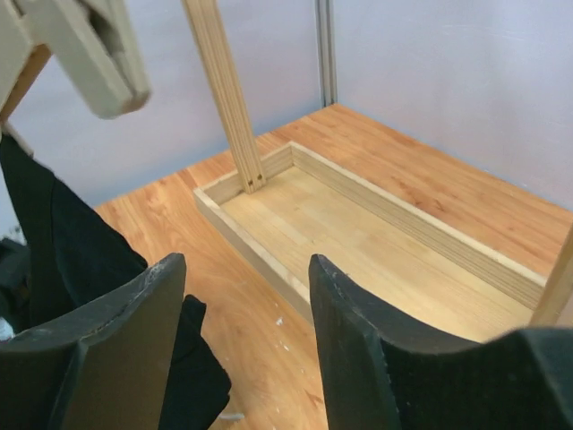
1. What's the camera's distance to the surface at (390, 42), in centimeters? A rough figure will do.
Roughly 78 cm.
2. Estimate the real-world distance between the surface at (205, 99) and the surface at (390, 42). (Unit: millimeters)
Roughly 406 mm.
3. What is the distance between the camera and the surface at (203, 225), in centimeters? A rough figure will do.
Roughly 71 cm.
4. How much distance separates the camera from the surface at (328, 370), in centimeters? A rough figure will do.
Roughly 11 cm.
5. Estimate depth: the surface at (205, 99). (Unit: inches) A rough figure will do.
Roughly 33 in.
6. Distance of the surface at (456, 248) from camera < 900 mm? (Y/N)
Y.
